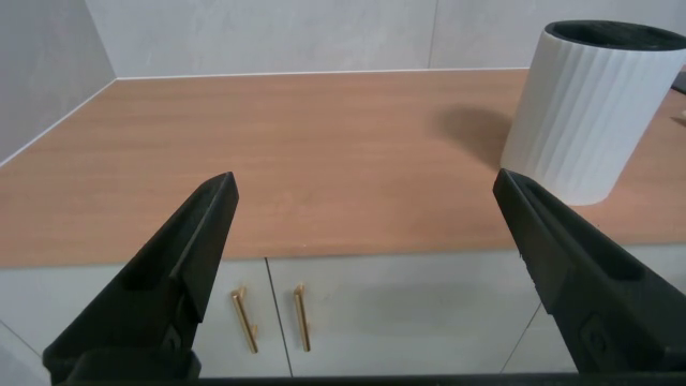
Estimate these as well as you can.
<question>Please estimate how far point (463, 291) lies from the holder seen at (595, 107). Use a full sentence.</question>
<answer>The distance of point (463, 291) from the holder seen at (595, 107) is about 10.8 inches.</answer>
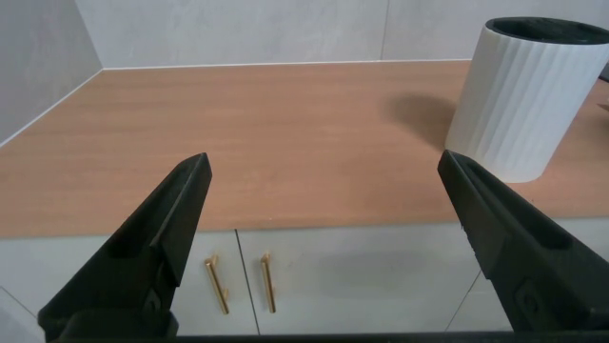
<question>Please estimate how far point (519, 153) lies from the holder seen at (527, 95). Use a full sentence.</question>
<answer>The distance of point (519, 153) from the holder seen at (527, 95) is about 3.3 inches.</answer>
